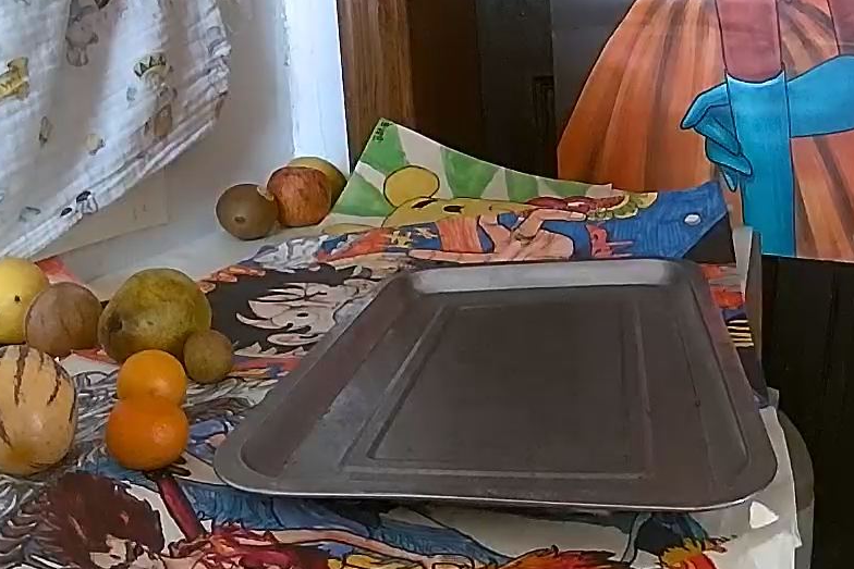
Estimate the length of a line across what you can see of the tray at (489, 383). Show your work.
True span ~ 20.1 cm
Edge pixels: (282, 381), (748, 387)
Apparent span = sqrt((748 - 282)**2 + (387 - 381)**2) = 466 px
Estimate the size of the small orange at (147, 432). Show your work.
True span ~ 2.9 cm
Edge pixels: (147, 396), (147, 470)
Apparent span = 470 - 396 = 74 px
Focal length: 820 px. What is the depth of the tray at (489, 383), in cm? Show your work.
Depth = focal length * true span / apparent span = 820 * 20.1 / 466 = 35.4 cm
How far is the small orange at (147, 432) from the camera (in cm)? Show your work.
Depth = focal length * true span / apparent span = 820 * 2.9 / 74 = 32.1 cm
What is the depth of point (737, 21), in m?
0.794
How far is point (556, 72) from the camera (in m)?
0.914
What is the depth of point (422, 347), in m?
0.424
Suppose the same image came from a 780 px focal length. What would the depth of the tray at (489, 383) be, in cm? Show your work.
Depth = focal length * true span / apparent span = 780 * 20.1 / 466 = 33.6 cm
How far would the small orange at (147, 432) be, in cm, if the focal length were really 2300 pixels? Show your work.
Depth = focal length * true span / apparent span = 2300 * 2.9 / 74 = 90.1 cm
